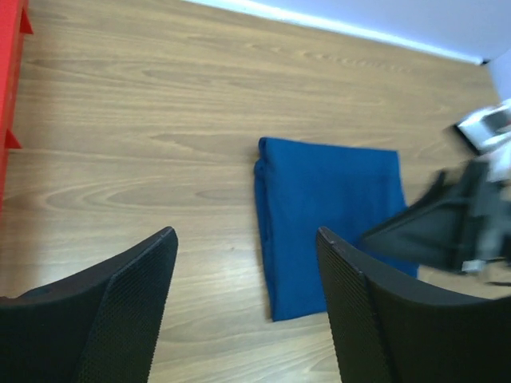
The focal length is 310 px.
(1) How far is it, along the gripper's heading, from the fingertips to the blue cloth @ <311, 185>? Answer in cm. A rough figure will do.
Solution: 19
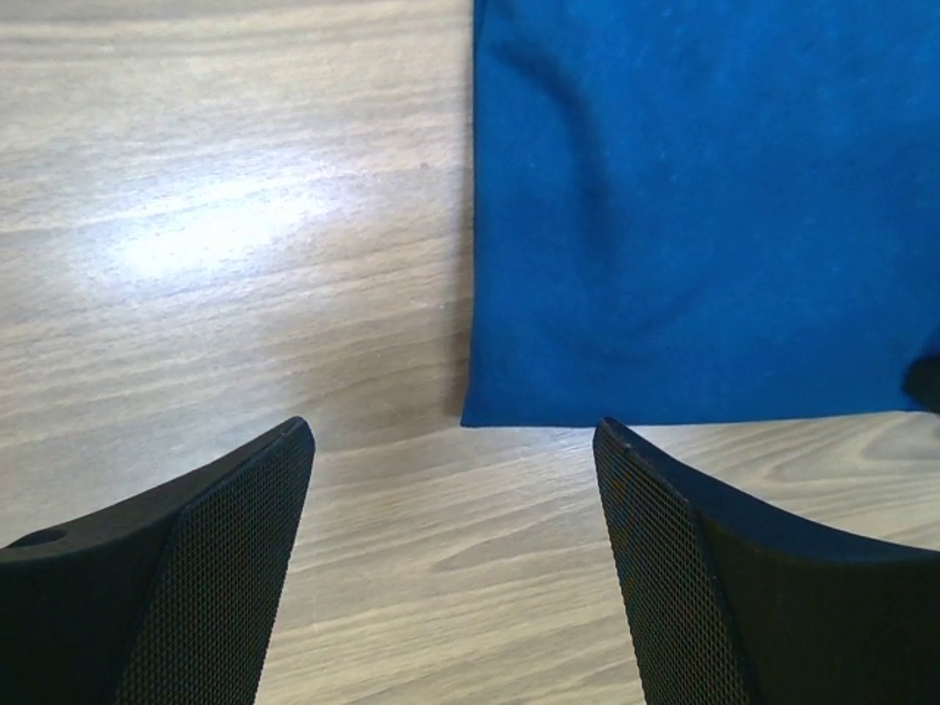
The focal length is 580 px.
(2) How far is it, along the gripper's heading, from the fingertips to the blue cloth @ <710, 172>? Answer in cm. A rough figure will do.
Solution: 10
